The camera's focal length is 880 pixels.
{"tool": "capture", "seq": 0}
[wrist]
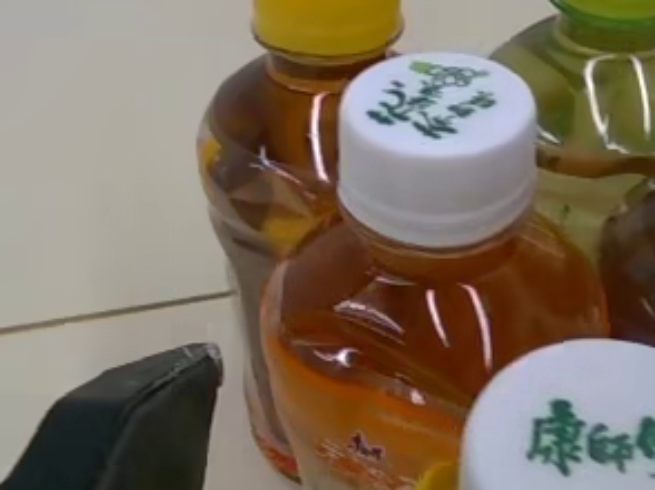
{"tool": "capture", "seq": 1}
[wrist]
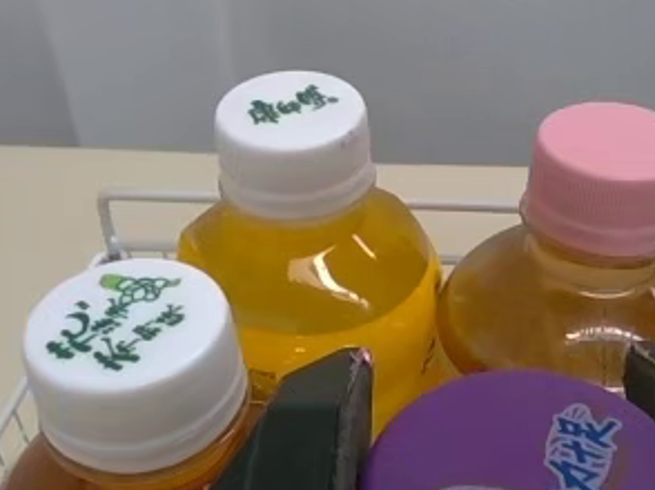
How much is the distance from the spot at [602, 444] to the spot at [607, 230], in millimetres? 68
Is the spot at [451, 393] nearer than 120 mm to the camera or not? yes
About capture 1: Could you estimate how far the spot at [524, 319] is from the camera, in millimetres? 154
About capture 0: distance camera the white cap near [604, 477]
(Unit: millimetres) 78
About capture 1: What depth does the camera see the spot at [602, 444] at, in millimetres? 78
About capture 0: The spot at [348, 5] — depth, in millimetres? 170
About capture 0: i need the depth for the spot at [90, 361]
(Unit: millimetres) 310
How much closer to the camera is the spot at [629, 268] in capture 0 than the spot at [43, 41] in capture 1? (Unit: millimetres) 660
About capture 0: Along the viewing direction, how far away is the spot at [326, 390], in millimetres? 148
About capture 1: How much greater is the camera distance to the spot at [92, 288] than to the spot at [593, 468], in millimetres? 55
